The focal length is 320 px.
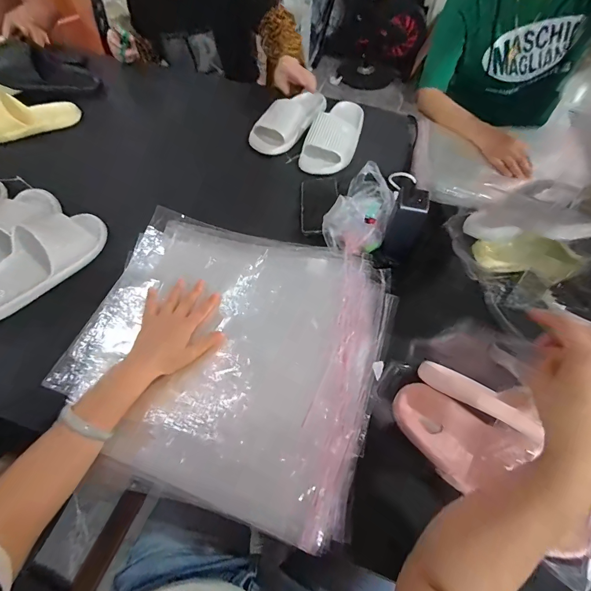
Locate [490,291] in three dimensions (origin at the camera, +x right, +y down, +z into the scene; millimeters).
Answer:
(346, -7, 570)

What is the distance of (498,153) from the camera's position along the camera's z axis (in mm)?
754

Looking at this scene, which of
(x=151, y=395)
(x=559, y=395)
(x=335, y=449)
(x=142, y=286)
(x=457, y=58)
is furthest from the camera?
(x=457, y=58)

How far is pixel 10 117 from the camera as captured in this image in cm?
81.0

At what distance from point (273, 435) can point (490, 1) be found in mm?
1097

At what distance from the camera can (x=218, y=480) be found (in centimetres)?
41.9

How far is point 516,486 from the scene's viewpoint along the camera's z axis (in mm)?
284

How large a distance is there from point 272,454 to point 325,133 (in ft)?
2.23

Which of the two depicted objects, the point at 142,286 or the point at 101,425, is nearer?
the point at 101,425

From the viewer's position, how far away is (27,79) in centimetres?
92.4

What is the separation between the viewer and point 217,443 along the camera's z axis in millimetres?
439

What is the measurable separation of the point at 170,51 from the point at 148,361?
1.10m

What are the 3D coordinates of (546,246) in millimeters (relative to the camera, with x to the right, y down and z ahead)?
(418, -82, 535)

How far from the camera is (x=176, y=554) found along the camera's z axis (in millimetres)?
504

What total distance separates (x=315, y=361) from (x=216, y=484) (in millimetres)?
207

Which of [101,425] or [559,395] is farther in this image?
[101,425]

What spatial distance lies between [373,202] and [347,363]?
0.35 meters

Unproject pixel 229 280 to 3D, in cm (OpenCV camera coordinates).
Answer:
(-11.3, -2.6, 55.0)

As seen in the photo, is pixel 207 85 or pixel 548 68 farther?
pixel 207 85

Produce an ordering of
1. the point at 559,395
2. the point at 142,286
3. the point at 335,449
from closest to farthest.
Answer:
the point at 559,395 < the point at 335,449 < the point at 142,286

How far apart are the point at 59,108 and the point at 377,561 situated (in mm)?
1178

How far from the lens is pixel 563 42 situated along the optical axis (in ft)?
2.53

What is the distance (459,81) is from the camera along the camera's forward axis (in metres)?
0.91
